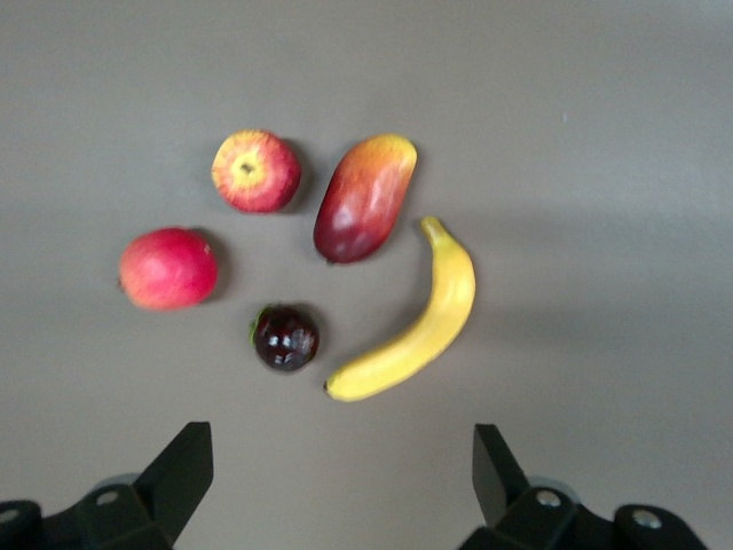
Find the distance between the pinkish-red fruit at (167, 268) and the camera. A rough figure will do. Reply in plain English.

About 37 cm from the camera.

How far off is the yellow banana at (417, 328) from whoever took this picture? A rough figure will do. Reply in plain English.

About 40 cm.

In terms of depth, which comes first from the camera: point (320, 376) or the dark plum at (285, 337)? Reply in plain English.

The nearer one is the dark plum at (285, 337).

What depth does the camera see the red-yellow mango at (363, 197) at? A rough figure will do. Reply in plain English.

Somewhere near 36 cm.

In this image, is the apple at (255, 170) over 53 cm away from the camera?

No

